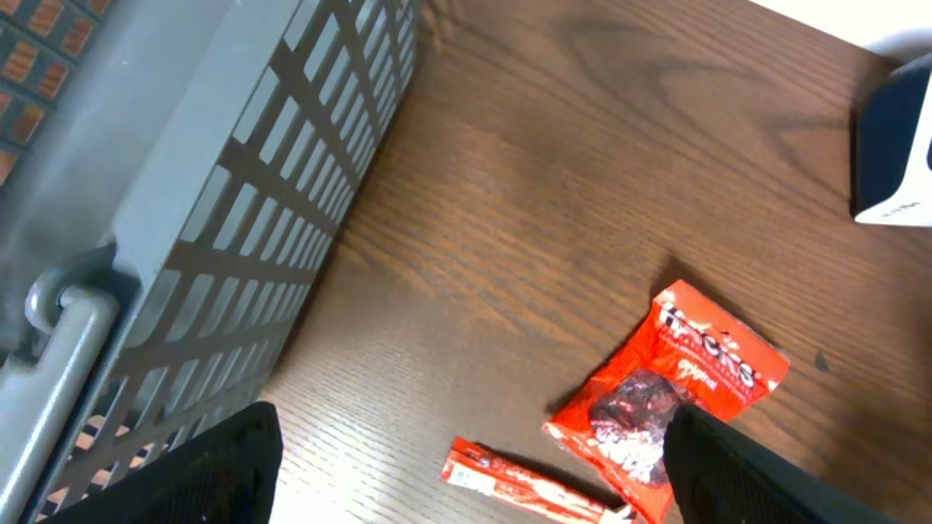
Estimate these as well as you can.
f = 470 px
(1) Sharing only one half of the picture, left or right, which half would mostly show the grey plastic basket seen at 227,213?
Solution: left
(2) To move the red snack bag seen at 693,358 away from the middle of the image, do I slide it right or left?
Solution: right
